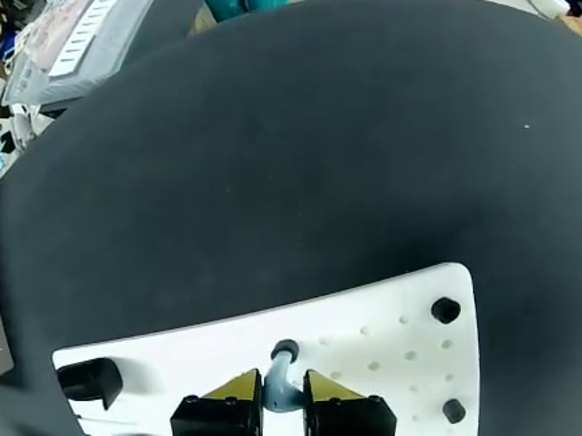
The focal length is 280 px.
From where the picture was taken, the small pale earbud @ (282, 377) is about 9.3 cm away.
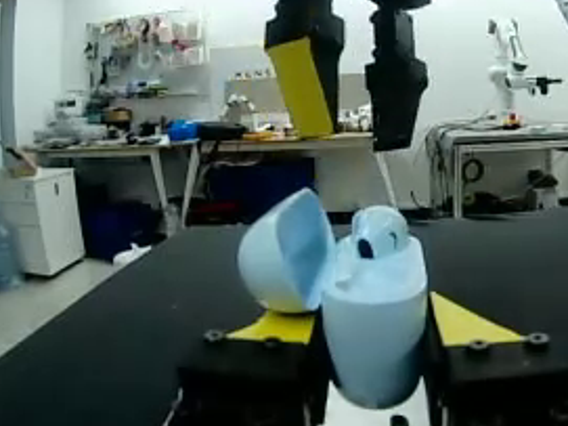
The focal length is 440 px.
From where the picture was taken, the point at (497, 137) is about 200.4 cm away.
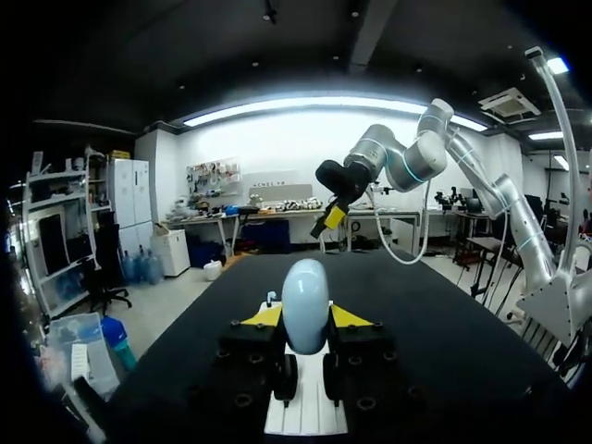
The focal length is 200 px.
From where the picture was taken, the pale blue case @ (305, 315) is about 8.6 cm away.
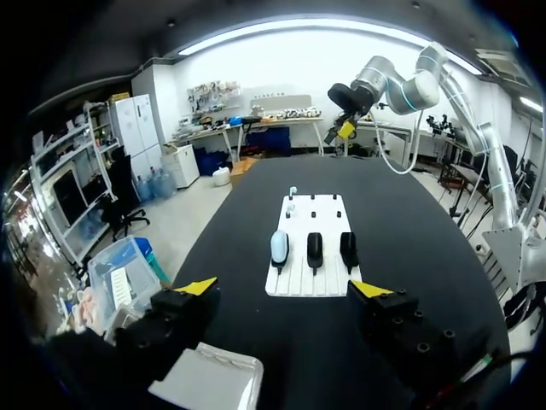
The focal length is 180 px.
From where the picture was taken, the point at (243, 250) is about 36.0 cm away.
